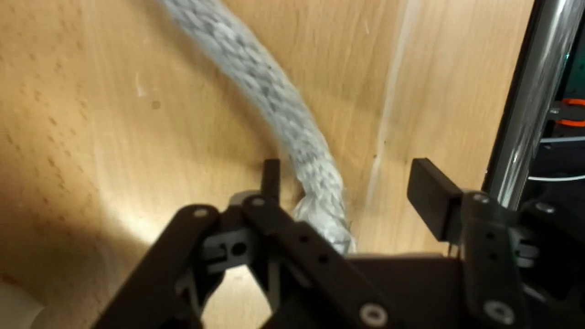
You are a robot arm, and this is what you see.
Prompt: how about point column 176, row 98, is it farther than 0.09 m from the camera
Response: Yes

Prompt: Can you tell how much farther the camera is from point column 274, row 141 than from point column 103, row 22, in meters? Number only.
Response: 0.032

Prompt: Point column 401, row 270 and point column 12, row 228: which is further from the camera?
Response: point column 12, row 228

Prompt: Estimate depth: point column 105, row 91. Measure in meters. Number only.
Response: 0.134

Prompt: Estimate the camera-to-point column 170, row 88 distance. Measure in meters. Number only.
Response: 0.140

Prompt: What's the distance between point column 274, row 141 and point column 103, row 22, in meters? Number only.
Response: 0.084

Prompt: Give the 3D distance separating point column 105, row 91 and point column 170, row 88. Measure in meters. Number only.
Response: 0.025

